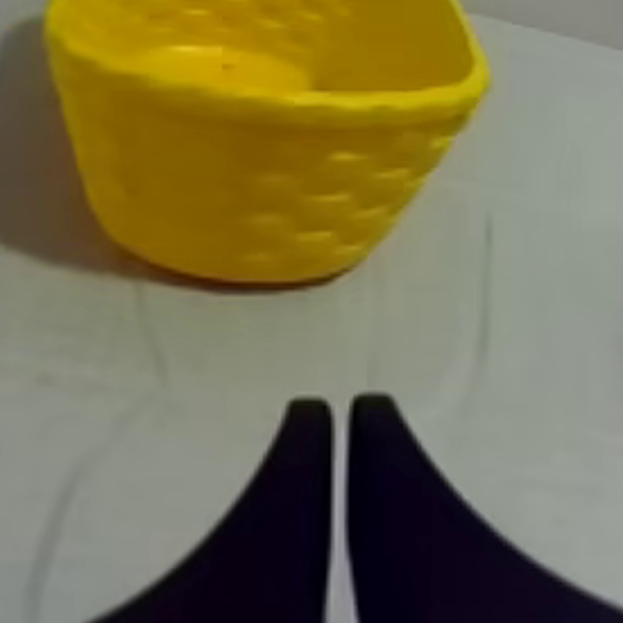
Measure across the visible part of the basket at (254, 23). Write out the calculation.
Physical span ≈ 17.1 cm
Opposite edges: (45, 27), (448, 142)
Span in the image = sqrt((448 - 45)^2 + (142 - 27)^2) = 419 px
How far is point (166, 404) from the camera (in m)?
0.343
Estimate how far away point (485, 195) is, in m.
0.512
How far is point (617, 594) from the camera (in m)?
0.318
